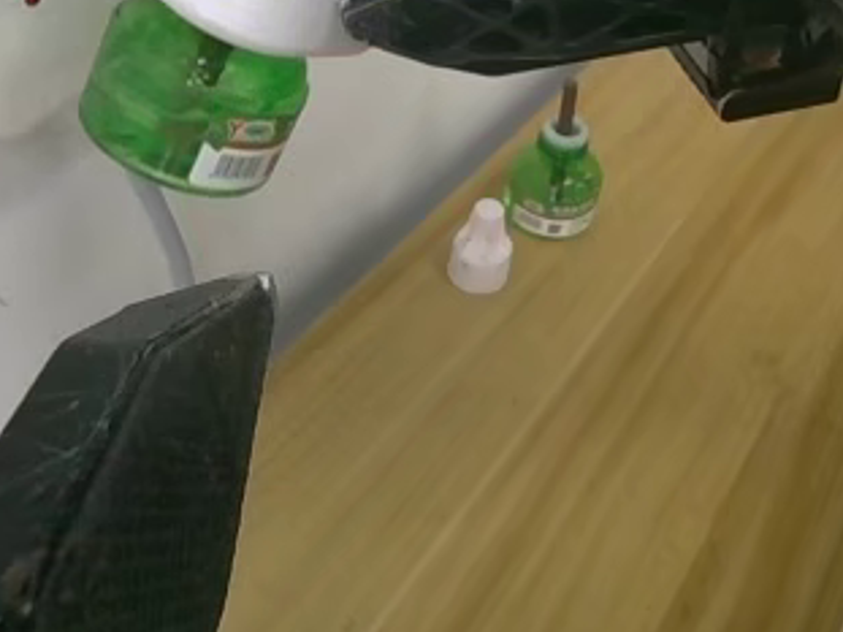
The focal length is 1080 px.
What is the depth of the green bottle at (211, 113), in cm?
21.0
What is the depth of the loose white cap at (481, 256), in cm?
44.3
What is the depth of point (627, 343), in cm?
43.3
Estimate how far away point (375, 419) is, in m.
0.393
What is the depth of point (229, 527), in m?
0.087
